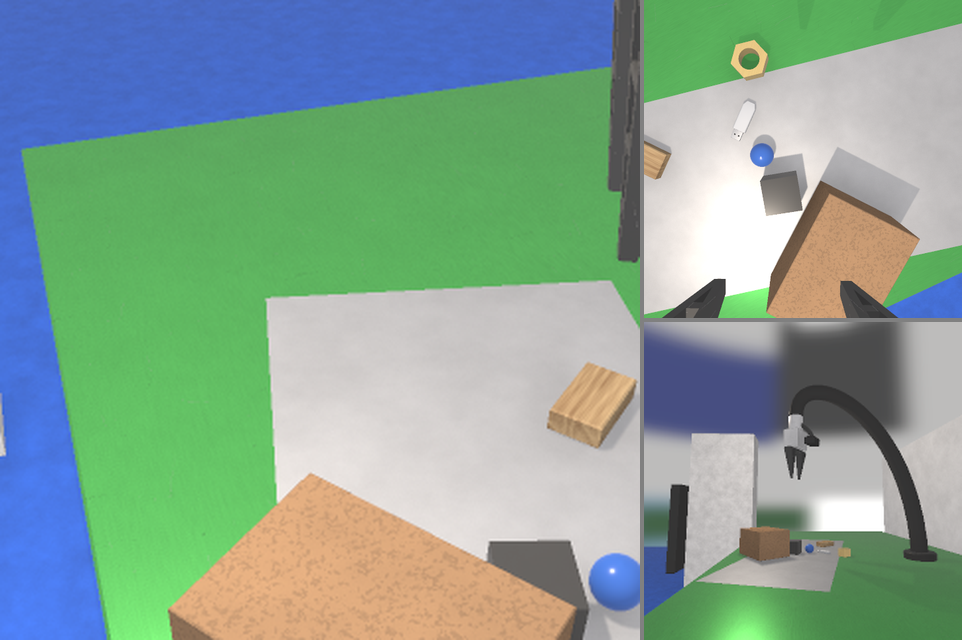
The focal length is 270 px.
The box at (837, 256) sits 27.9 cm from the camera.
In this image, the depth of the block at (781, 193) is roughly 31.0 cm.
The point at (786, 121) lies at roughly 34.4 cm from the camera.
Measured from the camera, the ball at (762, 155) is 31.7 cm away.
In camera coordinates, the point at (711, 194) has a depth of 34.7 cm.
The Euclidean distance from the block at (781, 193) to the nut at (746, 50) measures 17.4 cm.
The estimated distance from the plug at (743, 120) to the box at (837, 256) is 18.9 cm.
